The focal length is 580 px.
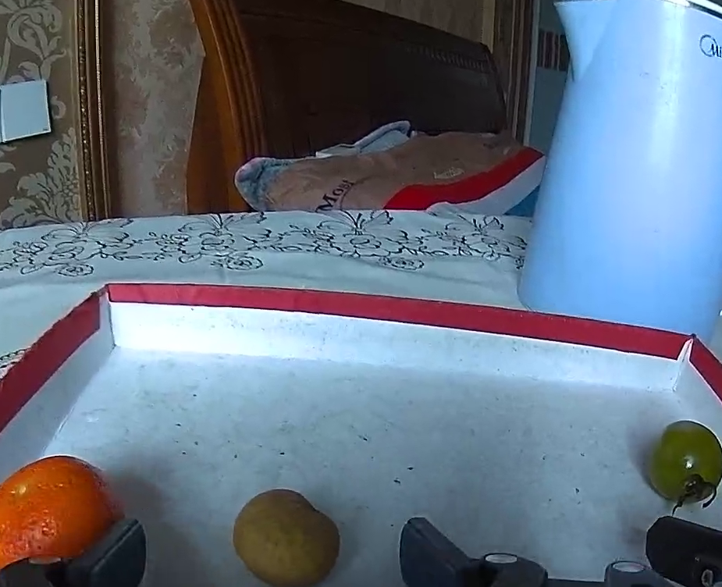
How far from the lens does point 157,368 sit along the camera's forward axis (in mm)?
263

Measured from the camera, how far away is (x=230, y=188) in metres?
1.11

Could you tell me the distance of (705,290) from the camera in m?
0.34

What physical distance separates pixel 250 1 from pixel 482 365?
1.09 metres

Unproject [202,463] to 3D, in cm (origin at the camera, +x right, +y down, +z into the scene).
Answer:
(-5.9, 6.3, 20.8)

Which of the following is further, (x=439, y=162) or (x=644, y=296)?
(x=439, y=162)

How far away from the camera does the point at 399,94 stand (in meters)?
1.65

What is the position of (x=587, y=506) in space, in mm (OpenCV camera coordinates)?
(90, 78, 204)

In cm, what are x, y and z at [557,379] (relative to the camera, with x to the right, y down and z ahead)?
(10.2, 4.1, 28.7)

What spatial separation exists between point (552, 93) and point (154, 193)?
118.28 inches

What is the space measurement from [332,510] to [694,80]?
1.020ft

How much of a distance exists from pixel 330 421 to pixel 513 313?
10.8 centimetres

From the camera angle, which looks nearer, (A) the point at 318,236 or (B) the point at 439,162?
(A) the point at 318,236

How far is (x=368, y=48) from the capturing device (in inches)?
59.60

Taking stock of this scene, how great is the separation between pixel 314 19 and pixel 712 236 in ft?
3.95

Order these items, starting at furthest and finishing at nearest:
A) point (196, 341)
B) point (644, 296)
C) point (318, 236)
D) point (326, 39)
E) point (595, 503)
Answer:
point (326, 39) > point (318, 236) > point (644, 296) > point (196, 341) > point (595, 503)

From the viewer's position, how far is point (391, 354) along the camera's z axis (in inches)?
11.15

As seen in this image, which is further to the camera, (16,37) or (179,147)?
(179,147)

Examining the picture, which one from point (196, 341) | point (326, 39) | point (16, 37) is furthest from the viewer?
point (326, 39)

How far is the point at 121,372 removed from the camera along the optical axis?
25.6cm

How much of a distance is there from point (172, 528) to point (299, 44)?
1248 millimetres

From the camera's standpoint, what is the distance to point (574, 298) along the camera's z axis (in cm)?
35.4

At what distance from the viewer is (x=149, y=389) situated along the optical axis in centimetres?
24.7
